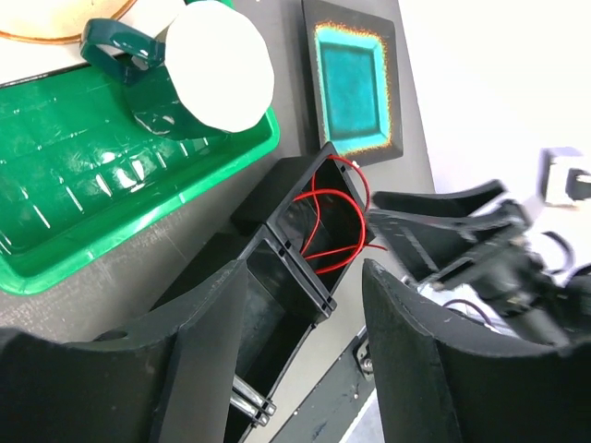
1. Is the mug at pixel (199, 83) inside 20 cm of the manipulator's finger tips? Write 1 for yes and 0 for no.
1
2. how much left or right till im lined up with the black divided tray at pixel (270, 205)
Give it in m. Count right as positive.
-0.031
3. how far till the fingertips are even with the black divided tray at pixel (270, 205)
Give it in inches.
6.0
